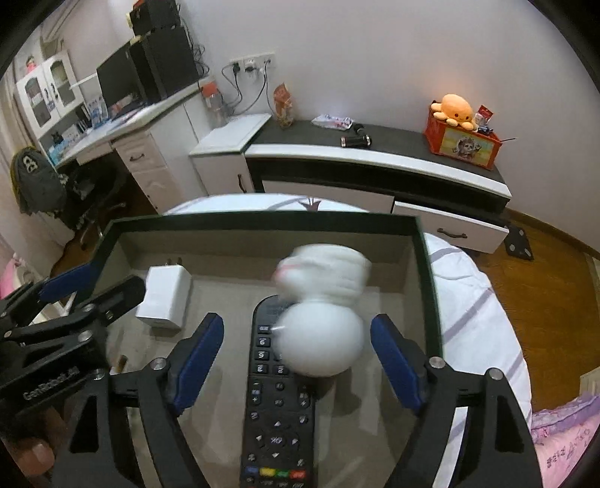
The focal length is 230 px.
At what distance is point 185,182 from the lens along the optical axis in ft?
3.247

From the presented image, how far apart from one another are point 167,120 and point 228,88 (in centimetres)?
41.6

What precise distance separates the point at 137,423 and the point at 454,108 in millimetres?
1146

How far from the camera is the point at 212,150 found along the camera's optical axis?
36.24 inches

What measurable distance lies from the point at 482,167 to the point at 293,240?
3.548 ft

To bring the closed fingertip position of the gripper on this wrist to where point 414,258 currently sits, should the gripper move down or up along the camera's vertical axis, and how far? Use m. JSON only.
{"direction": "up", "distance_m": 0.036}

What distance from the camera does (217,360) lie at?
15.4cm

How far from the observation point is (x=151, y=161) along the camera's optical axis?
828 millimetres

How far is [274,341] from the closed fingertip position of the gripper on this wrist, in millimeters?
25

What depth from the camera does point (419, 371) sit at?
0.069 metres

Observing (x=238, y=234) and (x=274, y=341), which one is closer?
(x=274, y=341)

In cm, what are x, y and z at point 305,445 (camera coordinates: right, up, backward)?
(0.6, -11.0, -10.3)

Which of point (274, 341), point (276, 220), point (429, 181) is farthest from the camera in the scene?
point (429, 181)

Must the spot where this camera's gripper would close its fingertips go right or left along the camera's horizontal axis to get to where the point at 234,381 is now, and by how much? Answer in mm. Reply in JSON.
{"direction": "left", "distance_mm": 45}

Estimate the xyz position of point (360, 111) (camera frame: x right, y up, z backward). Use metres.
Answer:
(0.315, 0.712, -0.935)

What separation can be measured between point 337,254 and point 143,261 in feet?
0.688

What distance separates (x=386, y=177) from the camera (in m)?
0.819

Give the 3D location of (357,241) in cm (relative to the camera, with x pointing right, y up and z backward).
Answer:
(4.5, 1.1, -16.4)

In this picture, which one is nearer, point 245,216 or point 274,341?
point 274,341

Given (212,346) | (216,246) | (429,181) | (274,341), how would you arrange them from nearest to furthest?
(212,346), (274,341), (216,246), (429,181)

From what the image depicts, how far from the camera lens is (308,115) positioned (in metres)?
1.028

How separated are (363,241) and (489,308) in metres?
0.130

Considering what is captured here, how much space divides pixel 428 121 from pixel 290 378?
1.156 m

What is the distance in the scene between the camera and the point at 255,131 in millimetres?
960

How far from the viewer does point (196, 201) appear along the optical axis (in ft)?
0.871

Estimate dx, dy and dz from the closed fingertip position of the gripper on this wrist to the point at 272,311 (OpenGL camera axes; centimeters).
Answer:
(-1.7, 0.1, -2.2)

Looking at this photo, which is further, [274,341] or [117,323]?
[117,323]
